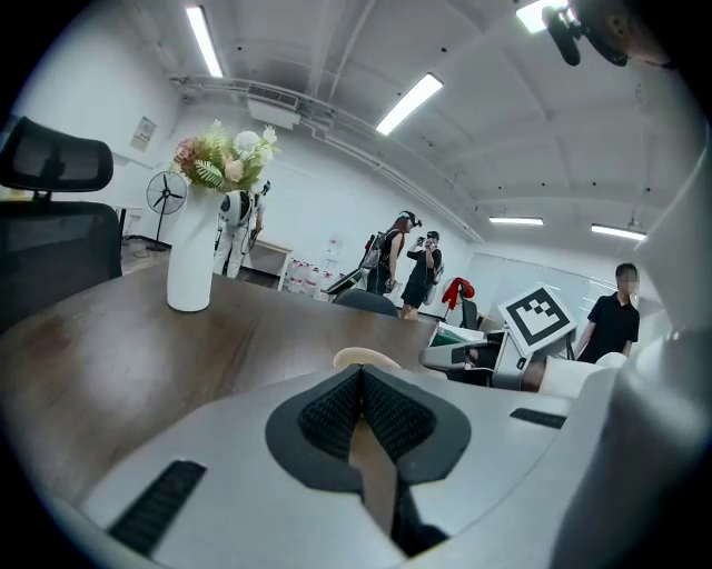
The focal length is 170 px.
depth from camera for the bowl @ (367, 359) 27 centimeters
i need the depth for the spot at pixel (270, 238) 281 centimeters
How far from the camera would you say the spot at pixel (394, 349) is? 43 centimeters
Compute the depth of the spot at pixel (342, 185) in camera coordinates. 301 centimeters
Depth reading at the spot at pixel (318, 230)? 307 centimeters
